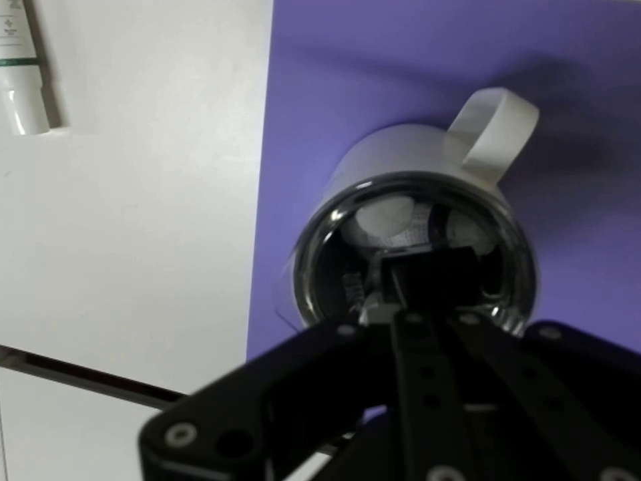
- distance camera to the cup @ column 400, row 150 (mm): 188
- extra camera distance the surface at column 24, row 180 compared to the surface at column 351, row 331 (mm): 175
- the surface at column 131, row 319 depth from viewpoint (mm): 323
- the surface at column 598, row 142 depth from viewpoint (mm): 234
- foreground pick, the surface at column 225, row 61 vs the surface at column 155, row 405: surface at column 225, row 61
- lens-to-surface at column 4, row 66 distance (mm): 247
